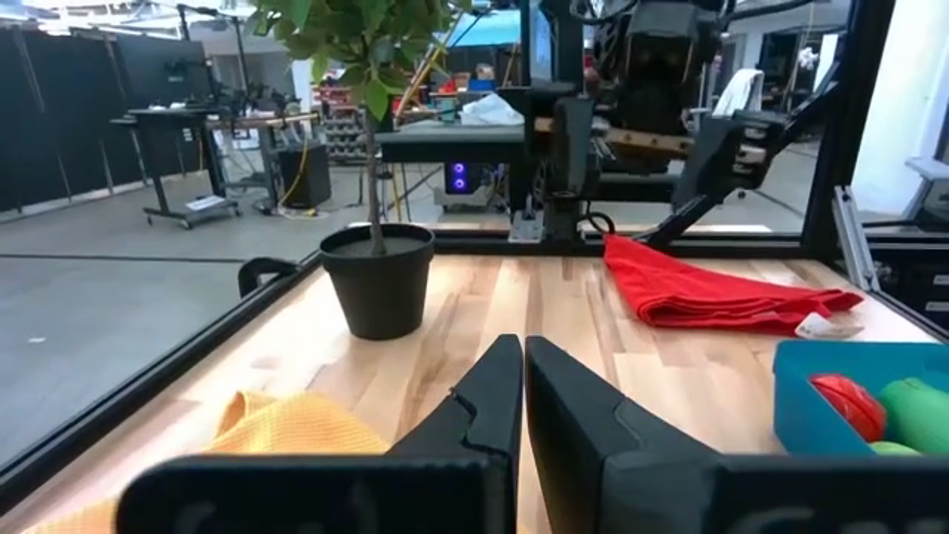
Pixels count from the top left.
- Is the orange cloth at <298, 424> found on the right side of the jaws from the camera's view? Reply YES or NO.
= NO
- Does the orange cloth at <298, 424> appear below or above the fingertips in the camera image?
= below
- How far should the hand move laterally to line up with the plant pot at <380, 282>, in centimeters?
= left: 11.0
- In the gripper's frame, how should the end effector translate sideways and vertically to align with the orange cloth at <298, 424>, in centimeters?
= left: 13.7 and down: 16.0
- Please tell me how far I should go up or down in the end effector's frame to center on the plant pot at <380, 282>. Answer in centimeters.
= down: 12.0
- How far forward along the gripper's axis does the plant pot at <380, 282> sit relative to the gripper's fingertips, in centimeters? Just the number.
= 35.3
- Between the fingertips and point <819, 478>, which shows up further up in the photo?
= the fingertips
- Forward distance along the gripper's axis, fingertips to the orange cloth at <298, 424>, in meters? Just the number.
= 0.181
